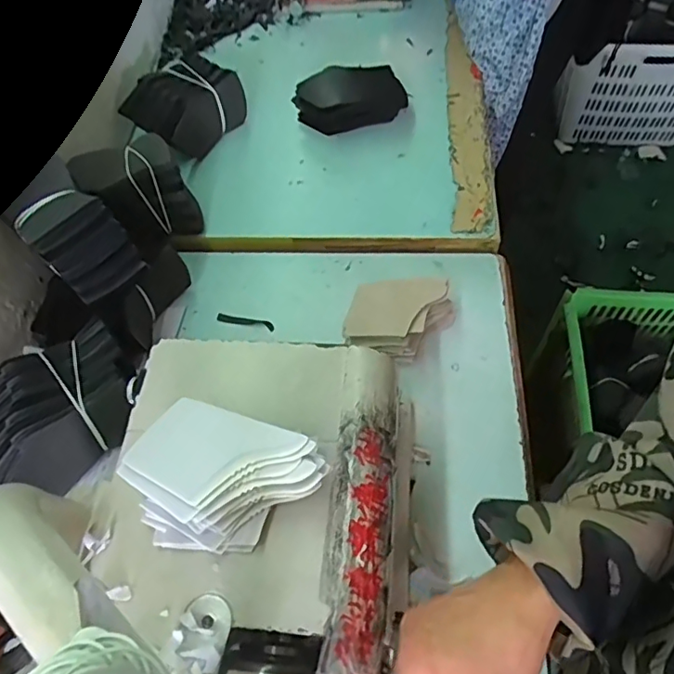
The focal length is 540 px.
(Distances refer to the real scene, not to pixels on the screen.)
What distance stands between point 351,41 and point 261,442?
815mm

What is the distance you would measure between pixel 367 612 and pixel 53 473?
11.74 inches

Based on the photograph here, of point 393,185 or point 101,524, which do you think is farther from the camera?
point 393,185

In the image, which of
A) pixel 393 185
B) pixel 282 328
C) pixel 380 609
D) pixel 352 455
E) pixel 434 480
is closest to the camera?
pixel 380 609

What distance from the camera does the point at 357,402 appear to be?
444 millimetres

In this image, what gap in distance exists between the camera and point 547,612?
0.30 metres

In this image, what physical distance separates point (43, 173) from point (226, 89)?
34.6 cm

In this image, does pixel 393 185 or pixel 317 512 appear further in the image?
pixel 393 185

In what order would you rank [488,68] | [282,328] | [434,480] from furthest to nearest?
[488,68], [282,328], [434,480]

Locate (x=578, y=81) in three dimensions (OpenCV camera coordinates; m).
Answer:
(0.759, -0.803, 1.707)

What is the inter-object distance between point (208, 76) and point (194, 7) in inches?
12.42

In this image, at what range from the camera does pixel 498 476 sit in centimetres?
55.0

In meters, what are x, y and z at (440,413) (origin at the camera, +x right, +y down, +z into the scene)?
(0.111, 0.082, 0.585)

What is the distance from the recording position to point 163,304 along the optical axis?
0.67m

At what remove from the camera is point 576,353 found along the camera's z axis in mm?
1021

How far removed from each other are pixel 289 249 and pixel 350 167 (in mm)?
158

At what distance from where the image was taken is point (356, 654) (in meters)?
0.35

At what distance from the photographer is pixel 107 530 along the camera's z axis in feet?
1.32

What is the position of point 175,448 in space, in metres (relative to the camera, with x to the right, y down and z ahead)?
(-0.115, 0.080, 0.389)

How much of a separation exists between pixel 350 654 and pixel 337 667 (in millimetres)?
11

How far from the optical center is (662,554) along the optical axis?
12.06 inches

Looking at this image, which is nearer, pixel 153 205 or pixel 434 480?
pixel 434 480

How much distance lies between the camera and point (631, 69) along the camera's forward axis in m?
1.70
